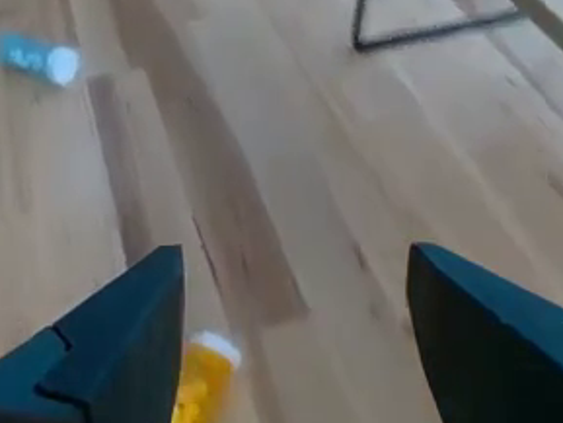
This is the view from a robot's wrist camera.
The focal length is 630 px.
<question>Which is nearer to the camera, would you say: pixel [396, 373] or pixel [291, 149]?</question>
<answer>Pixel [396, 373]</answer>
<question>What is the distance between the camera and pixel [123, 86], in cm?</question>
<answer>About 45.1 centimetres</answer>
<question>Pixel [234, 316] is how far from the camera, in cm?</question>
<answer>About 34.3 centimetres</answer>
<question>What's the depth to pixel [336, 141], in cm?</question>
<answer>About 42.7 centimetres</answer>
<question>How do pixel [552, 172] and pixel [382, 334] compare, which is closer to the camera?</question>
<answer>Pixel [382, 334]</answer>
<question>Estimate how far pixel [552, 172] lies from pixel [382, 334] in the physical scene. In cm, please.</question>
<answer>About 17.0 centimetres</answer>
